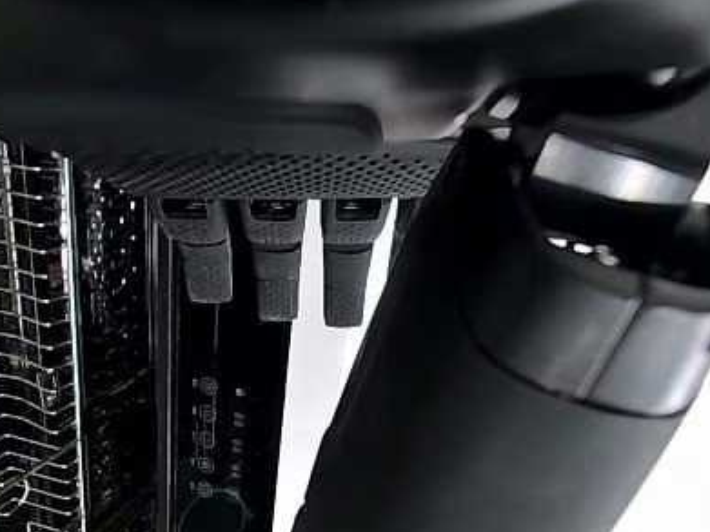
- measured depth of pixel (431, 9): 2in
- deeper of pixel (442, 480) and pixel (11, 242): Pixel (11, 242)
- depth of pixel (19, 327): 19in
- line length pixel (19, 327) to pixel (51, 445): 5in
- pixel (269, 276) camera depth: 7in
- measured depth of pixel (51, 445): 20in
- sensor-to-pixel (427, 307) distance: 3in
